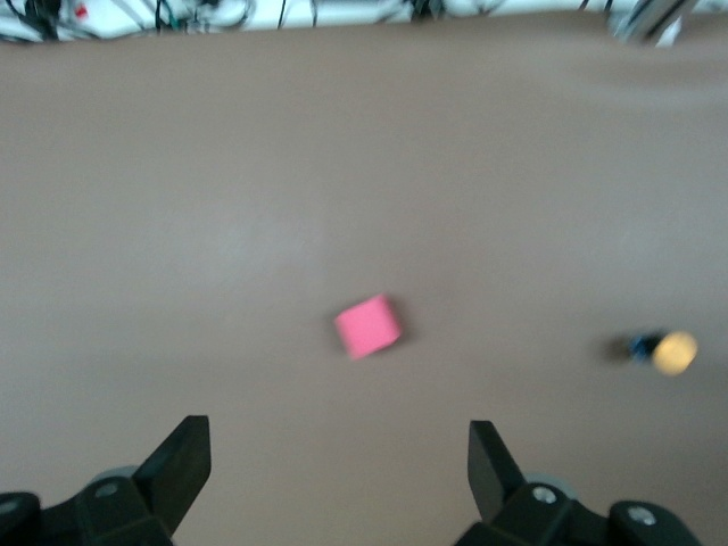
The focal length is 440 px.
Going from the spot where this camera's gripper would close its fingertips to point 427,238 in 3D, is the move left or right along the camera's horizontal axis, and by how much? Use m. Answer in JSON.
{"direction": "right", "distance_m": 0.091}

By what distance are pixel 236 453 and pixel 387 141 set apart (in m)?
0.496

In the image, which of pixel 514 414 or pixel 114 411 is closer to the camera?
pixel 514 414

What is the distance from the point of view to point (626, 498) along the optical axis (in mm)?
574

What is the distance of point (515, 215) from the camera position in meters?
0.585

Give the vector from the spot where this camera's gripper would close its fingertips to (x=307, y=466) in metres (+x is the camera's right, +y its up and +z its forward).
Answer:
(-0.075, -0.208, 0.464)

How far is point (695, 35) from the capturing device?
0.546m

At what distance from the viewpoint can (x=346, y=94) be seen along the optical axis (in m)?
0.608

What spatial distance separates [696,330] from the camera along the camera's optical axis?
0.561 m

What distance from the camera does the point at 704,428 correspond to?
0.562 meters

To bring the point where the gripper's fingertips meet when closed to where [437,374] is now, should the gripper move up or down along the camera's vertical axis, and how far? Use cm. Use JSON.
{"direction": "down", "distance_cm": 7.0}

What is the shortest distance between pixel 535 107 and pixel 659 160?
17.1cm

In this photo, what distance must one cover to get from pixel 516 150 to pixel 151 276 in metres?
0.550

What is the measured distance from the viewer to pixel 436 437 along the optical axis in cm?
60.5

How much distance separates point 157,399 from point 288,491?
237 millimetres

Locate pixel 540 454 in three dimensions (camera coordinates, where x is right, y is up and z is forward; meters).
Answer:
(0.232, -0.237, 0.587)

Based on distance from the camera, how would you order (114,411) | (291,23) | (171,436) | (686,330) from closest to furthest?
(171,436) → (686,330) → (291,23) → (114,411)

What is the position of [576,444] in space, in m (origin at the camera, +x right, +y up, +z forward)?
(0.277, -0.221, 0.581)

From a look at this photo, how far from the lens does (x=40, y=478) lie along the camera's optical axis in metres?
0.682

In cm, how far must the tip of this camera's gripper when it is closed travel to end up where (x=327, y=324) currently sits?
45.9

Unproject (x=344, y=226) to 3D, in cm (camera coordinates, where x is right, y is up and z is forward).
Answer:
(-3.3, 7.1, 61.5)

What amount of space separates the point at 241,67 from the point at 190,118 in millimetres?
105

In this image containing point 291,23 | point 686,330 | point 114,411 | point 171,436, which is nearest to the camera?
point 171,436

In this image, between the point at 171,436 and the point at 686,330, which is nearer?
the point at 171,436

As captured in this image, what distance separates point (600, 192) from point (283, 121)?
1.437 ft

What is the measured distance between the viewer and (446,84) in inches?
23.20
